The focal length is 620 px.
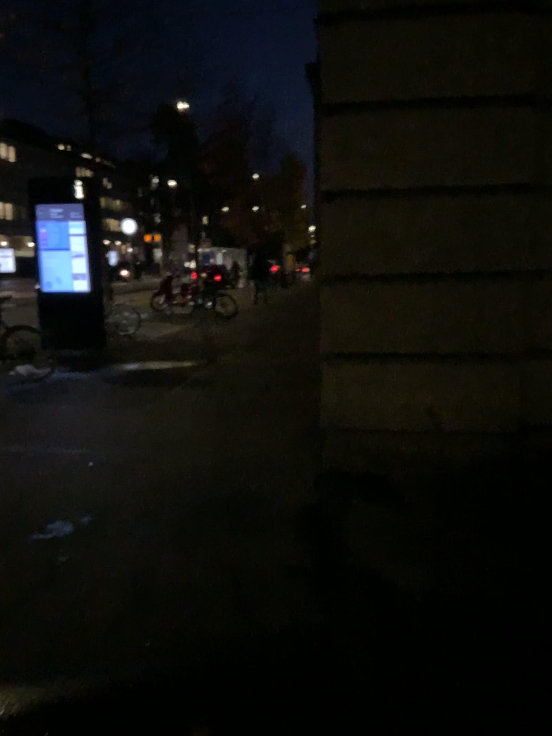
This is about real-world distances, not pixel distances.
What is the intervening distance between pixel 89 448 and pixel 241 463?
46.6 inches

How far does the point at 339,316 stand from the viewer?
391 cm

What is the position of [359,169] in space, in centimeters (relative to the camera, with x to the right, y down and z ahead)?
(52, -117, 379)

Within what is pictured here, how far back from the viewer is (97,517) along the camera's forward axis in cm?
337

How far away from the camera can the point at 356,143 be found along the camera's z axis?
375 centimetres

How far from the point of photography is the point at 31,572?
2758 mm

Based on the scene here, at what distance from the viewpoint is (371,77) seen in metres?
3.66

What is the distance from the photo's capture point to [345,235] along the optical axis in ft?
12.6

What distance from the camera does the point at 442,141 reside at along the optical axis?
3668mm

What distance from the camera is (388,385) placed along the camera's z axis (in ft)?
13.1

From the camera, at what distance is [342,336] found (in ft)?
12.9

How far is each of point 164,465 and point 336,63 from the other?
2.79 metres

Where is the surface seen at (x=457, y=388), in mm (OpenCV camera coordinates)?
(1161, 180, 3926)

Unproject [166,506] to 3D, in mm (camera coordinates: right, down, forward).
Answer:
(-620, 838, 3539)
